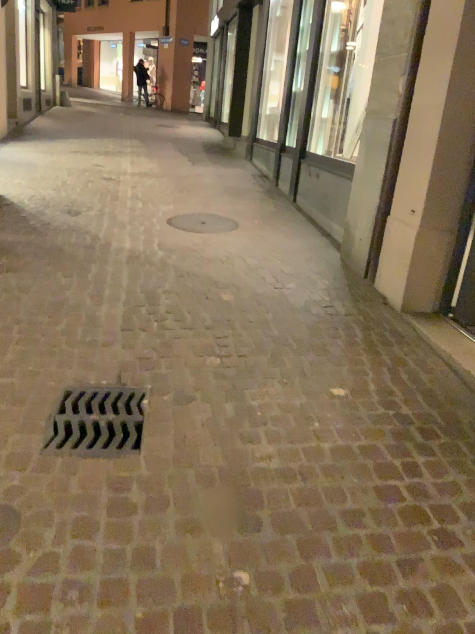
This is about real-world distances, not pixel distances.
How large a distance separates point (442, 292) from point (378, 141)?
1245 millimetres

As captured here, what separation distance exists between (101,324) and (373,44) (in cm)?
294

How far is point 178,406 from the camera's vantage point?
7.64ft

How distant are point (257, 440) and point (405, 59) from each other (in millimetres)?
2726

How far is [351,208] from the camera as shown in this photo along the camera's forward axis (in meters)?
4.27

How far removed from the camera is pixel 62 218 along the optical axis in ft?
15.8

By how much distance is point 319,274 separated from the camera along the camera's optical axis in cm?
399

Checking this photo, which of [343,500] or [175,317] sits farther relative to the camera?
[175,317]

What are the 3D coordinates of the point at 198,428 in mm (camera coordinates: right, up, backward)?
(-159, -486, -2178)

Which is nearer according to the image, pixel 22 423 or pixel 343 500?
pixel 343 500

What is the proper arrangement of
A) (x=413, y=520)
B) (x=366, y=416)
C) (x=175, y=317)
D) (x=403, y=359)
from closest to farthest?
(x=413, y=520)
(x=366, y=416)
(x=403, y=359)
(x=175, y=317)

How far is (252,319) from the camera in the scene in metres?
3.18

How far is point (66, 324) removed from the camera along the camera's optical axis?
2936 millimetres

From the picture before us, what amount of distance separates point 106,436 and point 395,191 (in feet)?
8.38

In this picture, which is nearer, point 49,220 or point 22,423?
point 22,423

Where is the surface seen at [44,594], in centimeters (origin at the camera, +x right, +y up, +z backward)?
(-52, -77, -143)

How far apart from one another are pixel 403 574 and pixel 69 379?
1.62 meters

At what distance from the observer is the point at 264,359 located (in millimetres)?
2758

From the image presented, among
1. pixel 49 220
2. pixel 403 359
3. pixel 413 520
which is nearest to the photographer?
pixel 413 520

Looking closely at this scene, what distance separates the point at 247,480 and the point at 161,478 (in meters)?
0.31

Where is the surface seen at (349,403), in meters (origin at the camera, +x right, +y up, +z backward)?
(0.51, -0.42, -2.41)

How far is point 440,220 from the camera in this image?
326cm

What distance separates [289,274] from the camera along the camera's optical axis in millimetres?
3943
